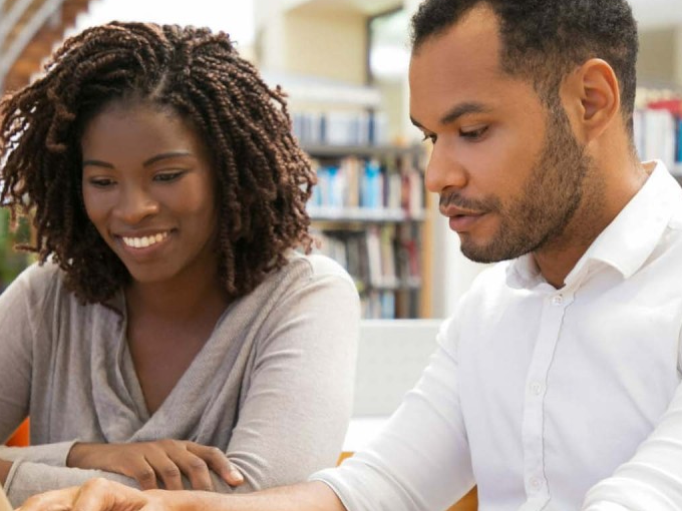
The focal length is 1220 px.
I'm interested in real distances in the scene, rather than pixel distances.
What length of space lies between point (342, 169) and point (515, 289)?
5.70m

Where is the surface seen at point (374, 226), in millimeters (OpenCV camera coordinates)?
(206, -176, 7508)

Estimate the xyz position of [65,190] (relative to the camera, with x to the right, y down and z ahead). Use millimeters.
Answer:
(-397, -93, 1744)

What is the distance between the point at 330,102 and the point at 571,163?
6974 millimetres

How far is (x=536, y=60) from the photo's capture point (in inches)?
45.6

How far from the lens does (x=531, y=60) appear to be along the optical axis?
116 centimetres

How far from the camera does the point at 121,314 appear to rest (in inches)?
67.4

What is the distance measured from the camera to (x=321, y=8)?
1047 cm

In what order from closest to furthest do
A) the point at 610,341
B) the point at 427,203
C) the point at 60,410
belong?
the point at 610,341 → the point at 60,410 → the point at 427,203

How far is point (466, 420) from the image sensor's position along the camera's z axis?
133cm

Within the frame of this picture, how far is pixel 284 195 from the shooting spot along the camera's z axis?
1.73 meters

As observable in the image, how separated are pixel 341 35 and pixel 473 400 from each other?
9.75 m

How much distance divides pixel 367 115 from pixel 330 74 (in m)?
3.70

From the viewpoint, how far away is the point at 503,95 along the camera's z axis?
1149 mm

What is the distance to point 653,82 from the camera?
6.78 metres

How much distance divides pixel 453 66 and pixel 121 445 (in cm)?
65

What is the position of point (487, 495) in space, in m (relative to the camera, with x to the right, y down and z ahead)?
(0.16, 0.26, 1.32)

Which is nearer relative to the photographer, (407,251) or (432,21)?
(432,21)

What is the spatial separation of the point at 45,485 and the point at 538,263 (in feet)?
2.13

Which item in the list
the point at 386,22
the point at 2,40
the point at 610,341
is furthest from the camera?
the point at 386,22

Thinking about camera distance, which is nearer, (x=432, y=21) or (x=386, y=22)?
(x=432, y=21)

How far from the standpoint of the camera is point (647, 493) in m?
0.94
